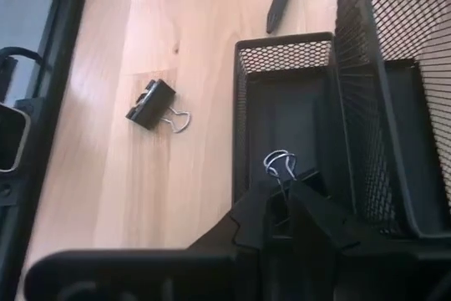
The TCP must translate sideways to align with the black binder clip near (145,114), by 8.5 cm to the left.
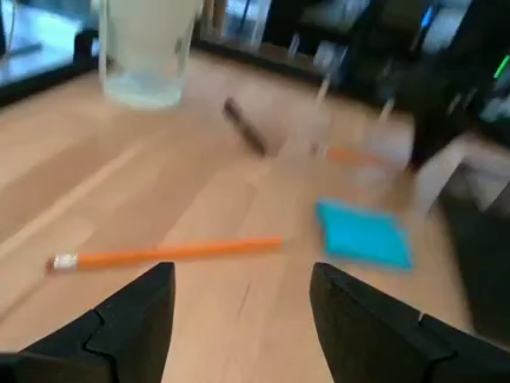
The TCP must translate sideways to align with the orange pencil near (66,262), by 10.1 cm to the left.
